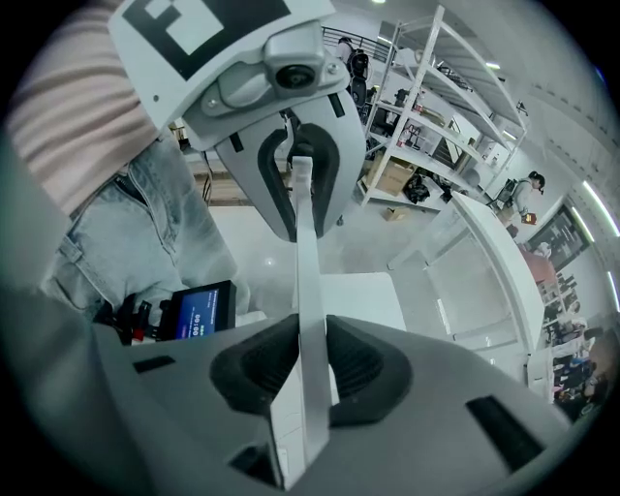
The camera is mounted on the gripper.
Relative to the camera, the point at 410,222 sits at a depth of 1.60 meters.
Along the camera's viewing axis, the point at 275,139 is 0.08 meters out.
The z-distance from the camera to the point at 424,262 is 1.28 meters.
